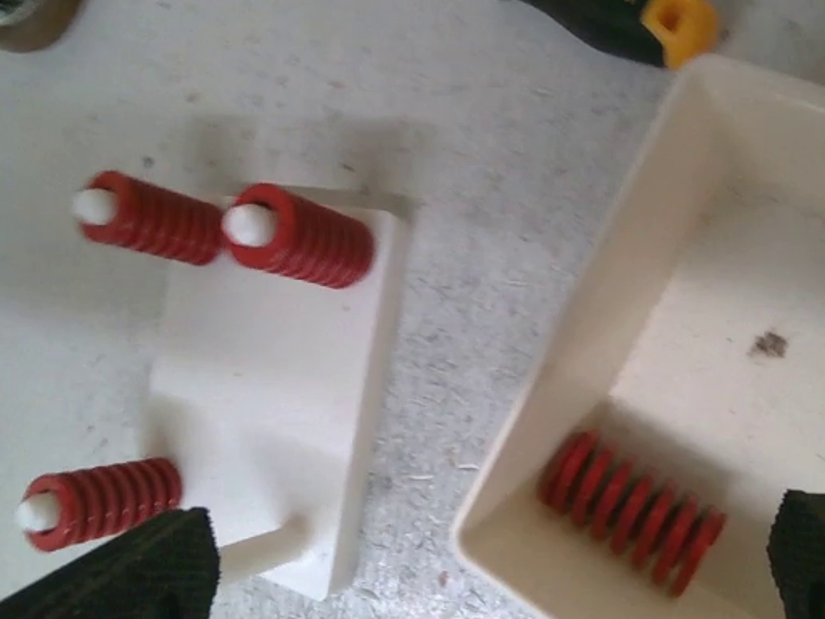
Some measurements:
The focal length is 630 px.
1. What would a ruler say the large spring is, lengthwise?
54 mm or so.
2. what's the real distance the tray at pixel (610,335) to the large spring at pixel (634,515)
Close to 56 mm.
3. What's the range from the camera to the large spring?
191 mm, roughly.
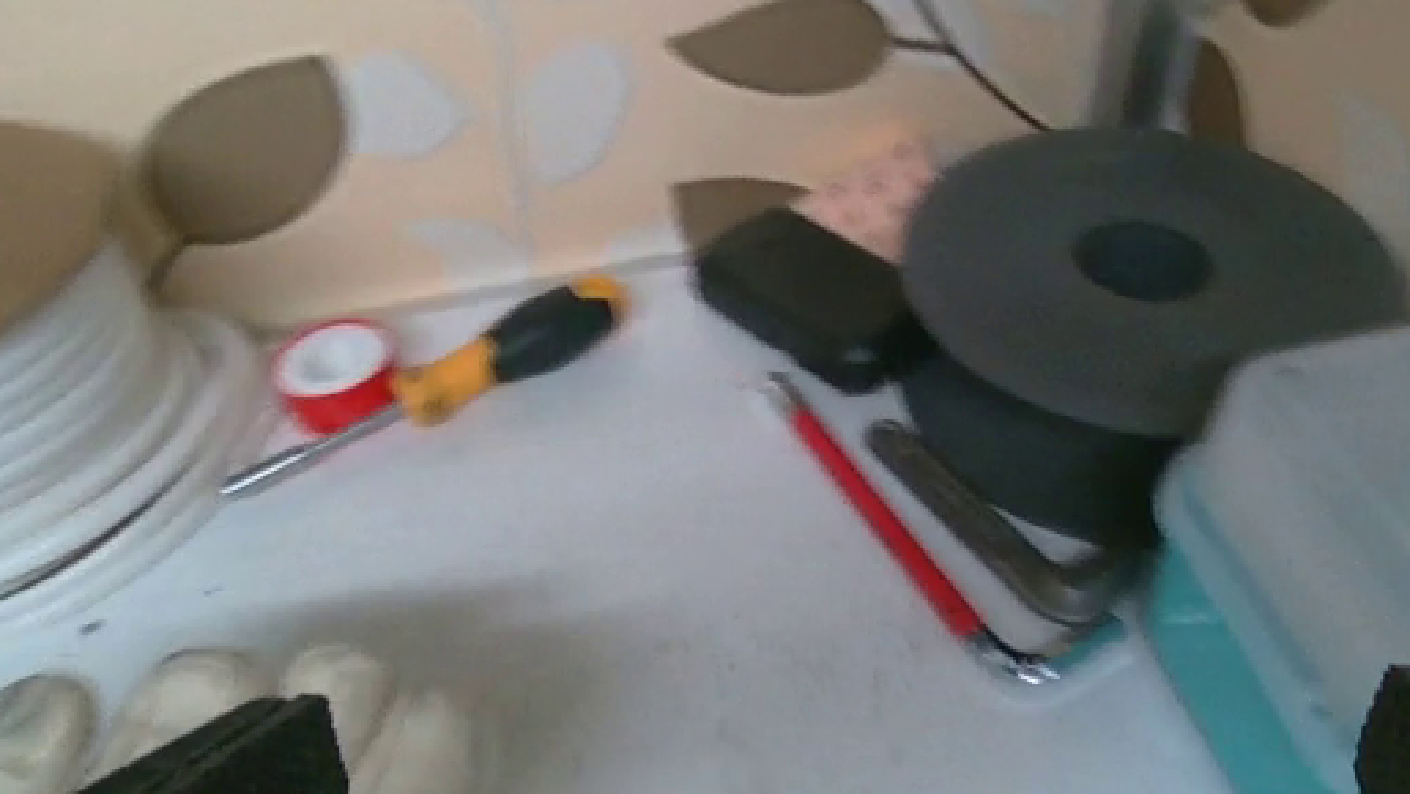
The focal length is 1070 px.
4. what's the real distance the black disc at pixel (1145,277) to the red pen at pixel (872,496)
Close to 148 mm.
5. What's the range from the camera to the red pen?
415 mm, roughly.
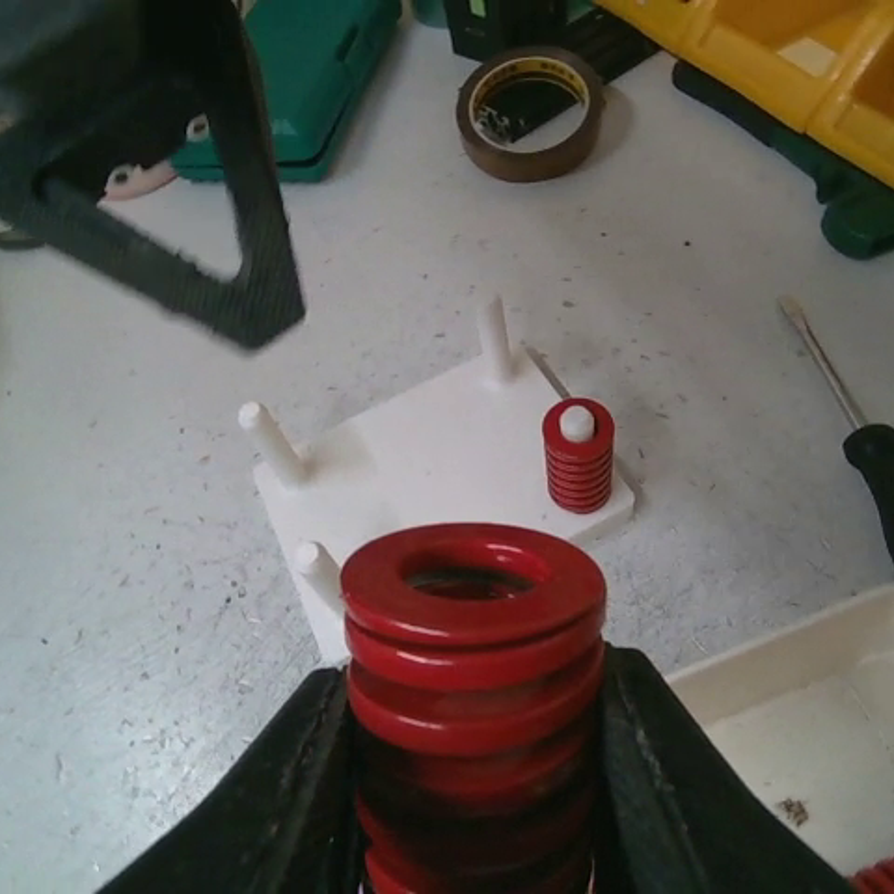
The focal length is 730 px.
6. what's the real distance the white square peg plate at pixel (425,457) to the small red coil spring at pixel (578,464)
Close to 93 mm.
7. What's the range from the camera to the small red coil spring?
297 mm, roughly.
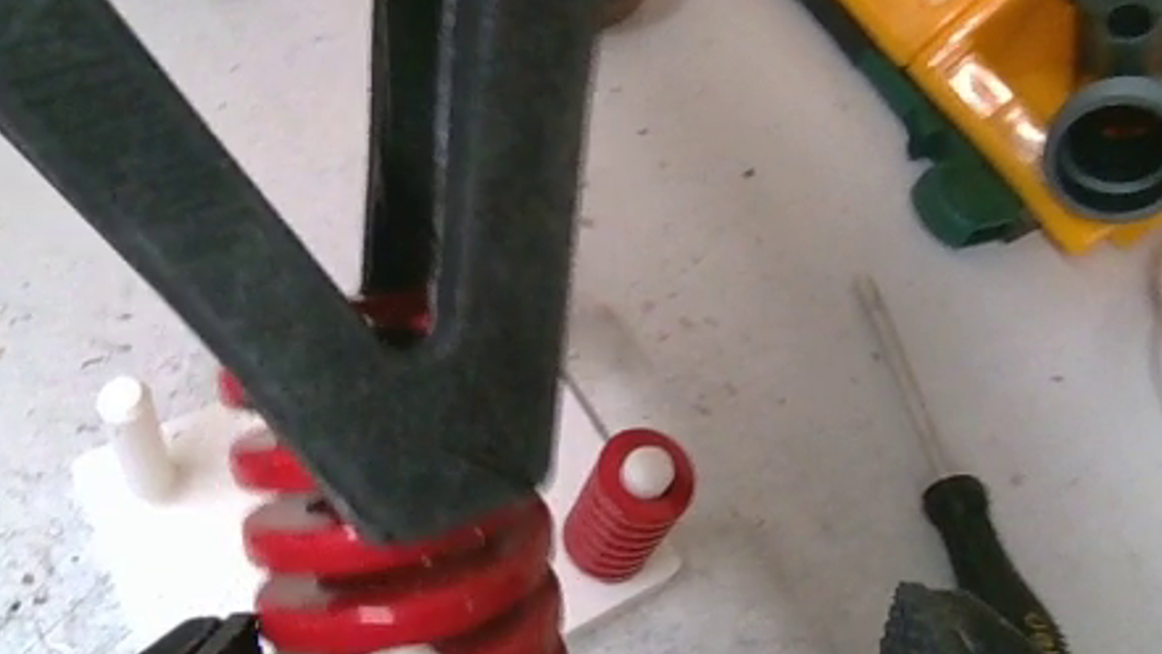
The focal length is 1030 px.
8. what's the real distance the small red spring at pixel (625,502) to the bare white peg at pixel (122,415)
Close to 138 mm.
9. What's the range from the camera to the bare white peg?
267 mm, roughly.
